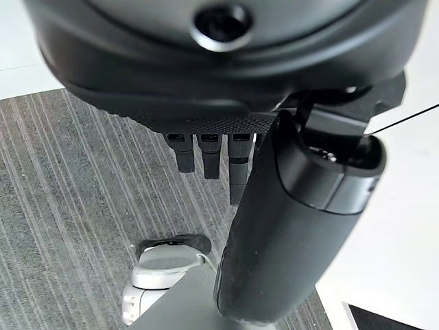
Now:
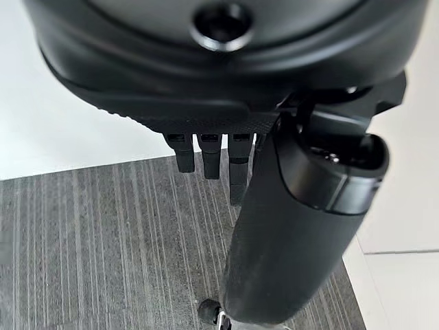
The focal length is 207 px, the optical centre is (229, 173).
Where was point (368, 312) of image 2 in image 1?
hidden
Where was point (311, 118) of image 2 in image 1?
on the gripper
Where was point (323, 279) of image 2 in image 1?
on the gripper
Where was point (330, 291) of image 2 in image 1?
hidden
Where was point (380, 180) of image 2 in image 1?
on the gripper
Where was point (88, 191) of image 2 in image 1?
out of view
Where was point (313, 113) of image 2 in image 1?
on the gripper
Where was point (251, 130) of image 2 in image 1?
on the gripper
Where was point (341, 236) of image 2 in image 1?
on the gripper
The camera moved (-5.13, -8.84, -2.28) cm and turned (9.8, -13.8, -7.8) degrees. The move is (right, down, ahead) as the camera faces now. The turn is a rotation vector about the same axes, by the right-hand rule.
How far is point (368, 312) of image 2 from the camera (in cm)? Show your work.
Same point in image 1: hidden, so can't triangulate
Depth by eye ≈ 57.7 cm
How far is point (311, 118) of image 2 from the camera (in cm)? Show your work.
Same point in image 1: it moves with the camera, so can't triangulate
Depth by eye ≈ 6.2 cm
